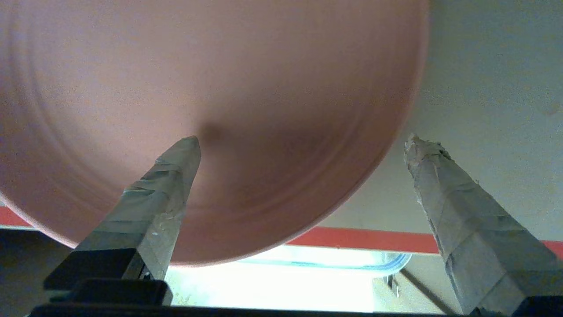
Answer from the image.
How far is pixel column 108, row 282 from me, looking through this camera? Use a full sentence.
From where the picture was taken, pixel column 108, row 282 is about 6.0 centimeters away.
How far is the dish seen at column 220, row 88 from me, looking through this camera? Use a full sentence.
From where the picture was taken, the dish seen at column 220, row 88 is about 14.2 centimeters away.
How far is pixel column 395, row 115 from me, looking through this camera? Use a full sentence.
From where the picture was taken, pixel column 395, row 115 is about 11.9 centimeters away.
